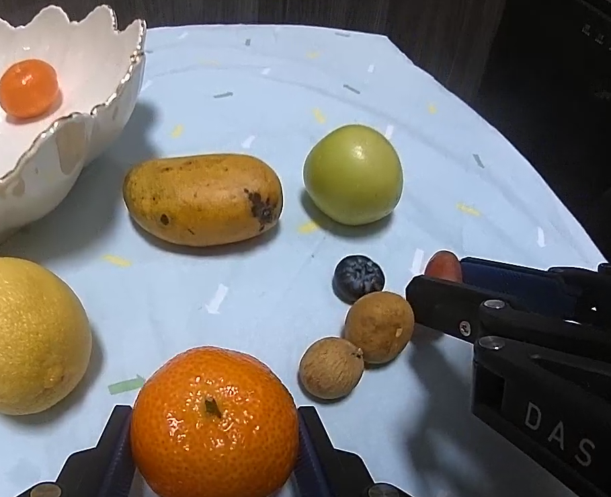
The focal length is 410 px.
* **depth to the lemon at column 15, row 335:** 95 mm.
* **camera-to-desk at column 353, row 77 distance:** 329 mm.
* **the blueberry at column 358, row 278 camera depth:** 171 mm.
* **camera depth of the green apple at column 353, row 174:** 181 mm.
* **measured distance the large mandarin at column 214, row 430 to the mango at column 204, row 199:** 100 mm.
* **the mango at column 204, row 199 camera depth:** 163 mm.
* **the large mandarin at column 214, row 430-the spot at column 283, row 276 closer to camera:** The large mandarin at column 214, row 430.
